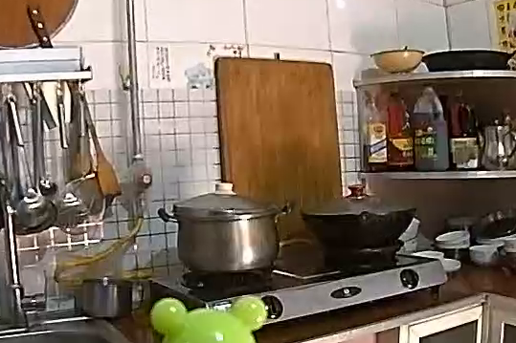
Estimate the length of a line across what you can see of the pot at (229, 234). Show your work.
True span ≈ 22.2 cm
Edges: (222, 182), (222, 273)
Apparent span = 273 - 182 = 91 px
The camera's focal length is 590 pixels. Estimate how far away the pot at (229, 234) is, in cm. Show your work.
Distance from the camera = focal length · true span / apparent span = 590 · 22.2 / 91 = 143.9 cm
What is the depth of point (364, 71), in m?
1.95
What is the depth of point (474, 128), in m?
1.84
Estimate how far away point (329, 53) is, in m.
1.88
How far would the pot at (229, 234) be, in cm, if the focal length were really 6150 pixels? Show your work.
Distance from the camera = focal length · true span / apparent span = 6150 · 22.2 / 91 = 1500.3 cm
